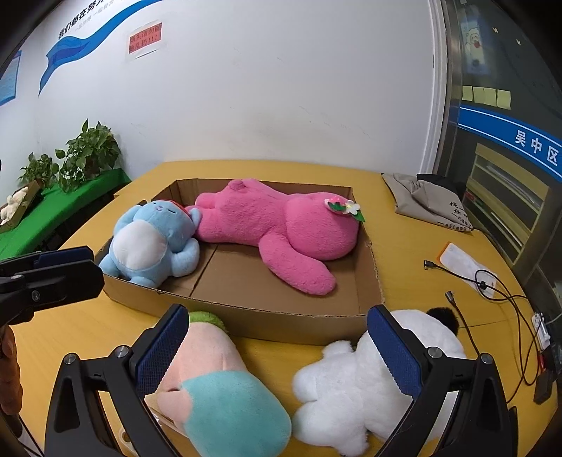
**Estimate the camera's range to the spot at (442,134). (Unit: inches) Return JSON.**
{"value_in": 27}

**What's the depth to the spot at (440,281)? (Unit: inches) Return JSON.**
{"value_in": 14}

**How far away from the viewer does the spot at (309,413) sit? (Unit: inches) Return JSON.**
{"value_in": 6}

**the depth at the spot at (415,293)? (Unit: inches) Return JSON.**
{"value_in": 13}

